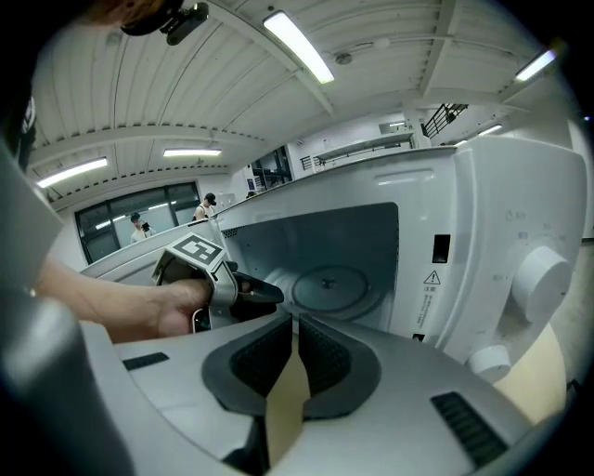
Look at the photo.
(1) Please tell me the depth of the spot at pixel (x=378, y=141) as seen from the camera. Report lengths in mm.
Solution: Seen from the camera, the spot at pixel (x=378, y=141) lies at a depth of 1967 millimetres.
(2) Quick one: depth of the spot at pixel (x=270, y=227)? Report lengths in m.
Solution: The spot at pixel (x=270, y=227) appears at a camera distance of 0.381 metres.
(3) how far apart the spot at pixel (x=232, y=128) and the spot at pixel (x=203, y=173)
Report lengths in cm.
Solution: Going straight from the spot at pixel (x=232, y=128) to the spot at pixel (x=203, y=173) covers 190.8 centimetres.
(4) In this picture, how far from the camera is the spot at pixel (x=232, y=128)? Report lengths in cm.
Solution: The spot at pixel (x=232, y=128) appears at a camera distance of 231.5 centimetres.
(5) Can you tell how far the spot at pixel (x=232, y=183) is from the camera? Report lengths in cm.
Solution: From the viewpoint of this photo, the spot at pixel (x=232, y=183) is 426.1 centimetres away.
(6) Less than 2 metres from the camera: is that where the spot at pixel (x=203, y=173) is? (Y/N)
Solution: N
